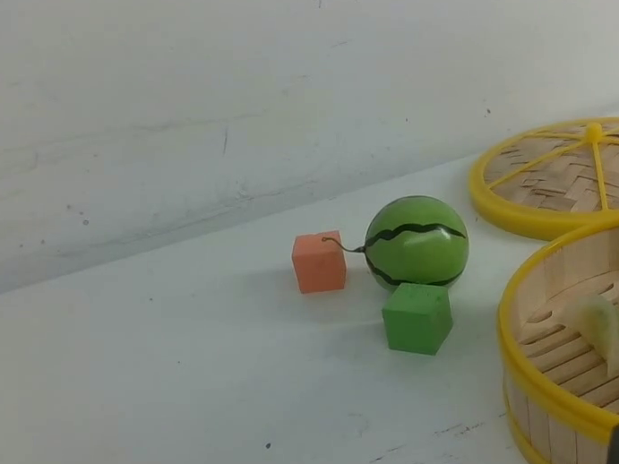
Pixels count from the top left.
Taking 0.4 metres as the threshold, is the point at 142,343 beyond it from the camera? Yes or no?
yes

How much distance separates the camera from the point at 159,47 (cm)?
Roughly 70.0 centimetres.

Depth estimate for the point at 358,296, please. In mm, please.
That's 614 millimetres.

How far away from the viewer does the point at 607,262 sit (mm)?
Roughly 517 millimetres from the viewpoint.

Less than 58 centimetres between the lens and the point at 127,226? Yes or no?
no

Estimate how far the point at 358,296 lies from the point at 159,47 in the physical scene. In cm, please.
It comes to 27.5 centimetres.

